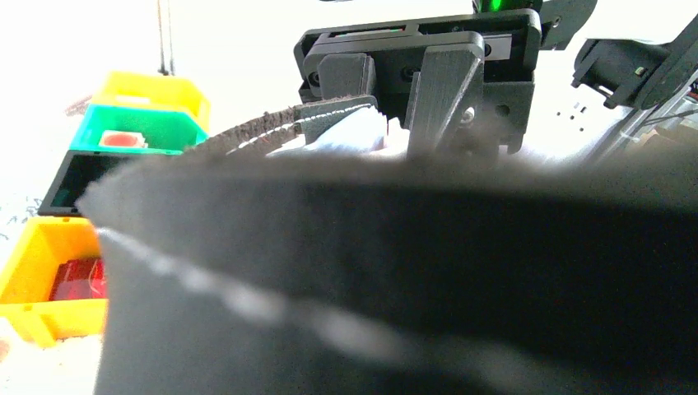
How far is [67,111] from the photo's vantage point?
2.132ft

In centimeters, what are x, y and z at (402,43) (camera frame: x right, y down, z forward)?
(2.0, -5.8, 13.5)

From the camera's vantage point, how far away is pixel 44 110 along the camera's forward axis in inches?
24.06

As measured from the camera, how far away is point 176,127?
61.8 centimetres

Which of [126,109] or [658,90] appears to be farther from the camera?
[126,109]

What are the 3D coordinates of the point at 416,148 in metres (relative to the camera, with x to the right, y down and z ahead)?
(0.021, -0.015, 0.114)

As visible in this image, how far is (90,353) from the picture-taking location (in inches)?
15.15

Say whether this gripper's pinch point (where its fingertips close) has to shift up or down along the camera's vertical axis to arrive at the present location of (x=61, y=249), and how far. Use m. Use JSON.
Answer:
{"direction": "down", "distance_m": 0.030}

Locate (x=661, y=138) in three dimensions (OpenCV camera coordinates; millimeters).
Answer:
(627, -117, 711)

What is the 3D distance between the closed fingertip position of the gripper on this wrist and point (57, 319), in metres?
0.405

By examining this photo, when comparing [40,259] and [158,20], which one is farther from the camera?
[158,20]

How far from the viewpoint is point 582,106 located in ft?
1.400

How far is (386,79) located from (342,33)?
0.102 feet

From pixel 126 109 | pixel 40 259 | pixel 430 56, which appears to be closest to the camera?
pixel 430 56

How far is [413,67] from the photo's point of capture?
13.7 centimetres

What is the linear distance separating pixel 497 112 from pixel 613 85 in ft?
1.130

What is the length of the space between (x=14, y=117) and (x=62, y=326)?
40.6cm

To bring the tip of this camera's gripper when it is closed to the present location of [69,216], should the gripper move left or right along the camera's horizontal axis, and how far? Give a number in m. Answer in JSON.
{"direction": "left", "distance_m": 0.331}

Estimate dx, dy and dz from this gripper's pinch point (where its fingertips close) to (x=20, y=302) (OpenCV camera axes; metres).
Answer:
(-0.336, 0.073, 0.262)

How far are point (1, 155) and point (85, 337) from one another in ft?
1.171

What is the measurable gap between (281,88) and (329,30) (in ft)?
2.401

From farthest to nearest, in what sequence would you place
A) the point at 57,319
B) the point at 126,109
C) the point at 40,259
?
the point at 126,109
the point at 40,259
the point at 57,319

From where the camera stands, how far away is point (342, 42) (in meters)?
0.146

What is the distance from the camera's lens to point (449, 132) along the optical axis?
118mm

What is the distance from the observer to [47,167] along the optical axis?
1.796 ft

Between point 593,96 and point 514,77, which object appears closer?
point 514,77

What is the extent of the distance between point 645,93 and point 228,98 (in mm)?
760
